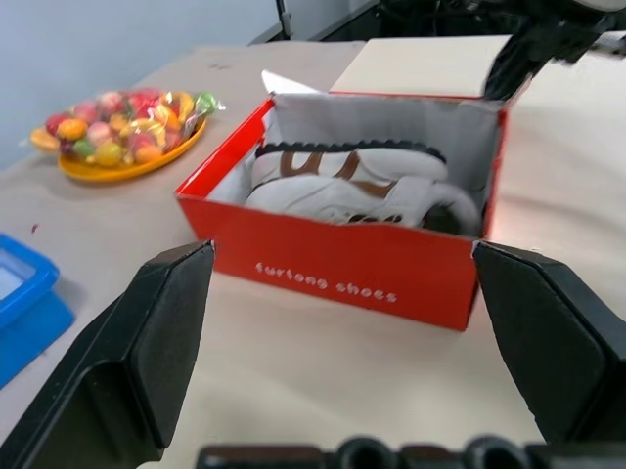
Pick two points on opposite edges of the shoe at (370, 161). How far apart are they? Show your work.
True size ≈ 14.8 cm
Edge pixels: (254, 166), (444, 159)
Size in the image = sqrt((444 - 254)^2 + (166 - 159)^2) = 190 px
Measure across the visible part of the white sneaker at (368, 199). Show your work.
True size ≈ 14.9 cm
Edge pixels: (256, 189), (477, 209)
Size in the image = sqrt((477 - 256)^2 + (209 - 189)^2) = 222 px
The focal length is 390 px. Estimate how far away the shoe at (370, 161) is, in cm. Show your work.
Depth = focal length * true size / size in the image = 390 * 14.8 / 190 = 30.4 cm
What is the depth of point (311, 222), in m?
0.225
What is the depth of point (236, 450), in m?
0.046
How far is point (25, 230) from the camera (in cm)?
39.8
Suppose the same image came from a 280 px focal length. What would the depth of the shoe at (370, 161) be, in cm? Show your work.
Depth = focal length * true size / size in the image = 280 * 14.8 / 190 = 21.8 cm
